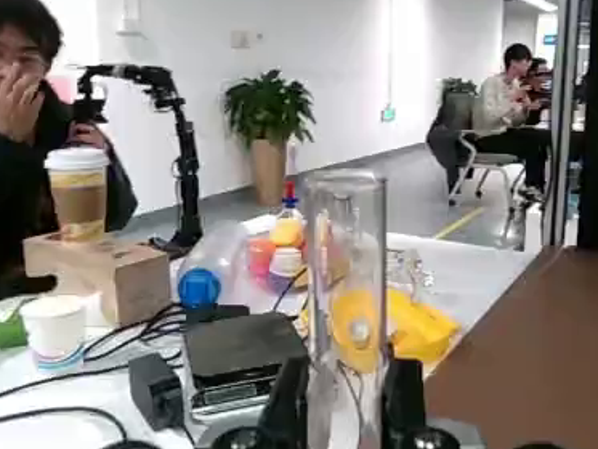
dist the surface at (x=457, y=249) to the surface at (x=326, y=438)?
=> roughly 1178 mm
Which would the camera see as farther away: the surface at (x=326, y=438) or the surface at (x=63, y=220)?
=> the surface at (x=63, y=220)
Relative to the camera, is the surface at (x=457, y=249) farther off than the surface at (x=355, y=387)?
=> yes
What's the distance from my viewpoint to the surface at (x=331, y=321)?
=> roughly 139 mm
